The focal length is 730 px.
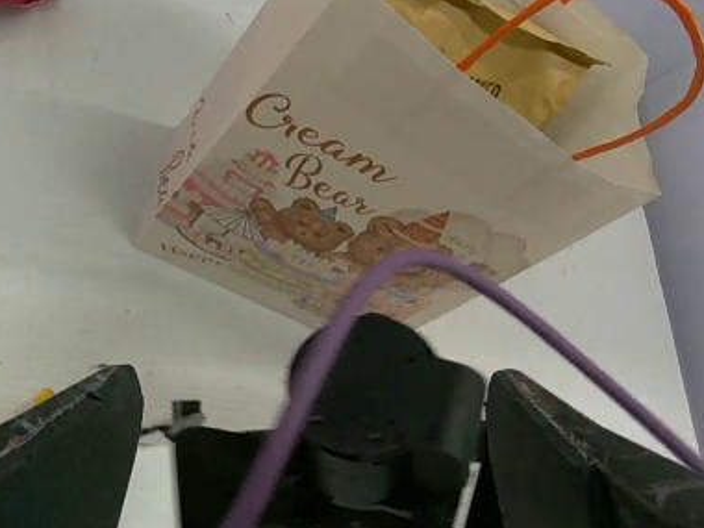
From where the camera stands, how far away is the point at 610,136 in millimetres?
433

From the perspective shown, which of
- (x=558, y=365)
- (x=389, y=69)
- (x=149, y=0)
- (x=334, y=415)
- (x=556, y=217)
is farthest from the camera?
(x=558, y=365)

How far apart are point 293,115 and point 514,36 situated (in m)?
0.141

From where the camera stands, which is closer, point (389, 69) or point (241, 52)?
point (389, 69)

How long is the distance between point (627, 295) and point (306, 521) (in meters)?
0.641

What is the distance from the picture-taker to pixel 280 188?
42.4cm

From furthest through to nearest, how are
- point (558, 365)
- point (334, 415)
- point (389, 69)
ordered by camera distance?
point (558, 365) > point (389, 69) > point (334, 415)

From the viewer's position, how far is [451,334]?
0.655m

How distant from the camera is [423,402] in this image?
249mm

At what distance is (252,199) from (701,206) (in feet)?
2.345

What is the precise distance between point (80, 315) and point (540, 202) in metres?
0.292

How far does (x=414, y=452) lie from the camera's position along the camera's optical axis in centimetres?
24.7

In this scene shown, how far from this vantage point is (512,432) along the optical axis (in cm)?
12.7

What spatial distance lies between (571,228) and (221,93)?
21.6 cm

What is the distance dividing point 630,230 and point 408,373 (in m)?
0.723

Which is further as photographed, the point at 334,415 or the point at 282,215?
the point at 282,215

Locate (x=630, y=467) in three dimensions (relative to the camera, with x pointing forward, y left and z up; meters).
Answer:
(0.090, -0.035, -0.026)

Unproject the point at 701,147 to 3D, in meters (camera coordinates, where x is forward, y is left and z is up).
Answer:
(0.958, -0.453, 0.151)

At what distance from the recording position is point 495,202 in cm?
39.4

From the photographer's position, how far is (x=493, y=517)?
29.3cm

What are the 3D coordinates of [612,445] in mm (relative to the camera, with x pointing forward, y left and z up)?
(100, -36, -25)

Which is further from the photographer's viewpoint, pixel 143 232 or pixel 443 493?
pixel 143 232

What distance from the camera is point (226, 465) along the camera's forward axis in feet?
1.000
